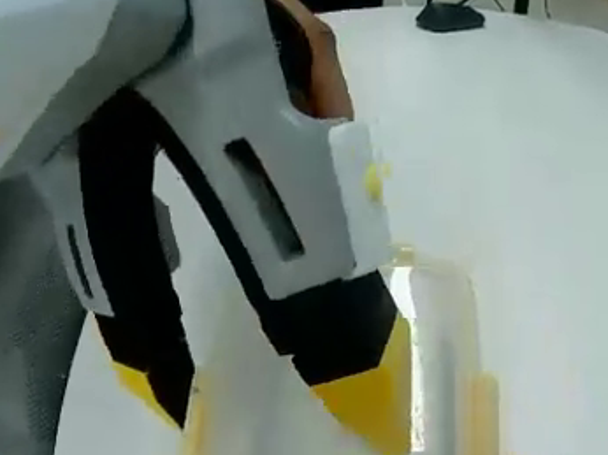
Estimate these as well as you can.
### Please verify whether the lens is less than 310mm from pixel column 575, row 427.
A. No
B. Yes
B.

### Please verify whether the lens is less than 330mm from pixel column 531, row 336.
A. No
B. Yes
B.

### Please verify whether the lens is less than 90mm from pixel column 282, row 448.
A. No
B. Yes
A.

### Please verify whether the lens is less than 1000mm from pixel column 543, row 7.
A. No
B. Yes
A.

### Please verify whether the lens is less than 500mm from pixel column 438, row 253.
A. Yes
B. No
A.

